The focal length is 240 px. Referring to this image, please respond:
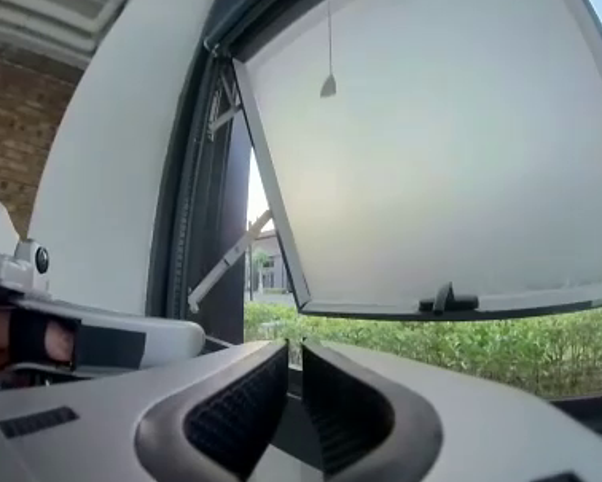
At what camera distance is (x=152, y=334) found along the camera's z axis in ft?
0.354

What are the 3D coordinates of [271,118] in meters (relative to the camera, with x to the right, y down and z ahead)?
(-0.079, -0.331, 0.599)

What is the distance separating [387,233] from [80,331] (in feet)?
1.671

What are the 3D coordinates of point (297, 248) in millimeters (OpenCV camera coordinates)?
(-11, 22, 664)

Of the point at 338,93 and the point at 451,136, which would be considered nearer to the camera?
the point at 451,136

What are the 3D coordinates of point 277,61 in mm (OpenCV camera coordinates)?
(-59, -475, 538)

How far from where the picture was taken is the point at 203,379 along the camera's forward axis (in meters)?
0.069

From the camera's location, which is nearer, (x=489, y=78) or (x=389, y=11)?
(x=489, y=78)

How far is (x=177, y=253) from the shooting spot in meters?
0.429

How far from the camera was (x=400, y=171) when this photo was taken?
1.482 ft

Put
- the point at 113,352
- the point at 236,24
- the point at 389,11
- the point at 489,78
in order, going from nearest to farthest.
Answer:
the point at 113,352 → the point at 489,78 → the point at 389,11 → the point at 236,24

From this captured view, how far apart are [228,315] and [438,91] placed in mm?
662

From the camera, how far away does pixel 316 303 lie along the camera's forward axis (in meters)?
0.664

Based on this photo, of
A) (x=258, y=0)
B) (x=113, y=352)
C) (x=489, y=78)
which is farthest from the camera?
(x=258, y=0)

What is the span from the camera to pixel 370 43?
0.402m

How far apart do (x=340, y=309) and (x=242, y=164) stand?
0.469 m

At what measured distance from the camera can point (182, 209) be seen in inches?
17.71

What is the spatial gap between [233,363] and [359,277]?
0.513 metres

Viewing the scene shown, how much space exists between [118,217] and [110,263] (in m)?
0.094

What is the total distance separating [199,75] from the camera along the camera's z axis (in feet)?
1.720

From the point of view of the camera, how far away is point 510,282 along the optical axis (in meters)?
0.370

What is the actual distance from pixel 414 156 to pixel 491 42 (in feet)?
0.860
